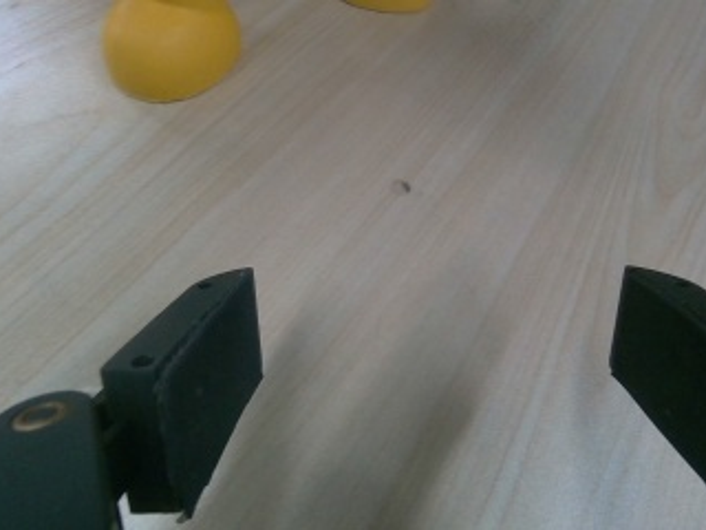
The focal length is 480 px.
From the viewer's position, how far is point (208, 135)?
153 millimetres

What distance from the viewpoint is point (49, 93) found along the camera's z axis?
0.152m

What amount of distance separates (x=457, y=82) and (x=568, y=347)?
107 mm

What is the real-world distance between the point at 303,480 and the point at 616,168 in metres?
0.154

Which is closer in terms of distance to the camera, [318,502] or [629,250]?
[318,502]

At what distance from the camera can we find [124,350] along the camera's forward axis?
7.0cm

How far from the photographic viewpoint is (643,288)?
0.082m

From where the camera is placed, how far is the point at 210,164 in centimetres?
14.9

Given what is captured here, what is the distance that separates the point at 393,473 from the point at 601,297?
0.282ft

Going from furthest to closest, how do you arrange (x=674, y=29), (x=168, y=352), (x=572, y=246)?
(x=674, y=29), (x=572, y=246), (x=168, y=352)

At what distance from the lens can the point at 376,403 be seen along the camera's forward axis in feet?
0.401

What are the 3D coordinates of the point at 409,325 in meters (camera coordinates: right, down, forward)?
(0.016, 0.017, 0.133)

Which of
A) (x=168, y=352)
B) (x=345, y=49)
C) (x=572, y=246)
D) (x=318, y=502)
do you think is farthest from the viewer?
(x=345, y=49)

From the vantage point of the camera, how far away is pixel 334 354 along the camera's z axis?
127 millimetres

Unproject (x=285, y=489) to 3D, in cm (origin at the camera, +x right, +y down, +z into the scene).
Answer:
(-1.5, 5.1, 11.1)

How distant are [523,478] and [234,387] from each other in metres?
0.079

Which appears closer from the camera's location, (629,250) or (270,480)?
(270,480)

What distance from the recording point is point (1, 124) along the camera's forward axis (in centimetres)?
14.5

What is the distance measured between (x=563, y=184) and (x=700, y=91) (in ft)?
0.343

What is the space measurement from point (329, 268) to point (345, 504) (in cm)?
6.1

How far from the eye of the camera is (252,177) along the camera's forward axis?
149 mm

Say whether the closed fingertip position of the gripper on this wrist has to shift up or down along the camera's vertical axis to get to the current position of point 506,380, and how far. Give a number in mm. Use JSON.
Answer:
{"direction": "down", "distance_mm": 25}

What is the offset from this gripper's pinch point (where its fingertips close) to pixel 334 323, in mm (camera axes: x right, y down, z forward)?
(-24, 8, 18)

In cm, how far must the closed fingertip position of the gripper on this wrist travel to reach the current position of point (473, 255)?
4.1

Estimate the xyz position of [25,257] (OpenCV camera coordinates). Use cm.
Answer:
(-8.3, -0.2, 12.8)

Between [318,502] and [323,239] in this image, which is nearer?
[318,502]

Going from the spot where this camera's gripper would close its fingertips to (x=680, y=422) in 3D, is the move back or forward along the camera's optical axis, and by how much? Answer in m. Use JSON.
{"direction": "back", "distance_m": 0.039}
